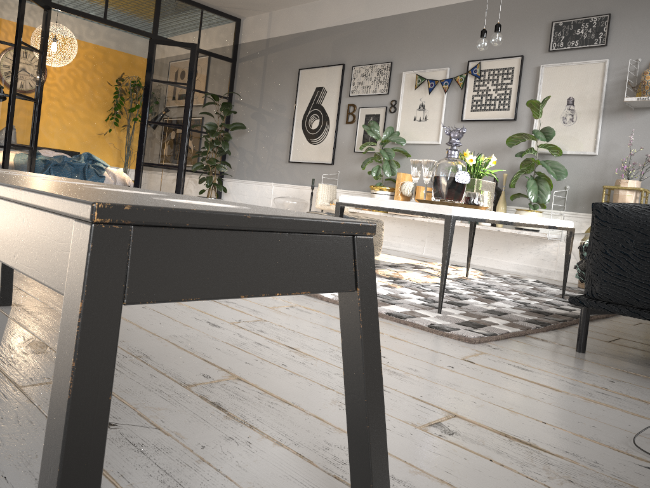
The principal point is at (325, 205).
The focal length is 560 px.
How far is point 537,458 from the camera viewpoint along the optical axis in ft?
3.79

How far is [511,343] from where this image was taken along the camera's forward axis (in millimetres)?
2188

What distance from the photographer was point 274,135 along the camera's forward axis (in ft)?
25.3

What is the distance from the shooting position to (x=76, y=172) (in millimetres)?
7498

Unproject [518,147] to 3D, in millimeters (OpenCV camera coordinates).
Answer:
(1799, -536, 5211)

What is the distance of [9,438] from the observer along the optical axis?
3.24 feet

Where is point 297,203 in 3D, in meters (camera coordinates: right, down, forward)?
(-0.33, -0.03, 6.79)

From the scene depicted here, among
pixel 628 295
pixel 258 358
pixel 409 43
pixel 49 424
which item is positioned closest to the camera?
pixel 49 424

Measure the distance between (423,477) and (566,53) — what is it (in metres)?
4.77

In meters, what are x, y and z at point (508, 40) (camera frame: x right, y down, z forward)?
(1.75, -1.57, 5.36)

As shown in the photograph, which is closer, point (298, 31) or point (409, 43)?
point (409, 43)

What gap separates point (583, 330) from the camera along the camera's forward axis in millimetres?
2160

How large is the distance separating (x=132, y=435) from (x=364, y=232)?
647 millimetres

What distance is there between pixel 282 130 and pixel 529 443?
6628 millimetres

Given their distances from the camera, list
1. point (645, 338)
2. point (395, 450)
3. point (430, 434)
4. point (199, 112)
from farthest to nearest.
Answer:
1. point (199, 112)
2. point (645, 338)
3. point (430, 434)
4. point (395, 450)

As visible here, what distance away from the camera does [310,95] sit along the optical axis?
284 inches

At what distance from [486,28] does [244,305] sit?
432 centimetres

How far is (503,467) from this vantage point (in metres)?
1.09

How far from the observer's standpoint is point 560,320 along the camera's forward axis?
8.90 feet

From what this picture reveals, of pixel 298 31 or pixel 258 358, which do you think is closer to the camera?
pixel 258 358

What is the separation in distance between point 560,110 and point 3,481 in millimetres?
4983

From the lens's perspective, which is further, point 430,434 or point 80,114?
point 80,114

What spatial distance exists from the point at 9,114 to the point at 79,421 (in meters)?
6.40
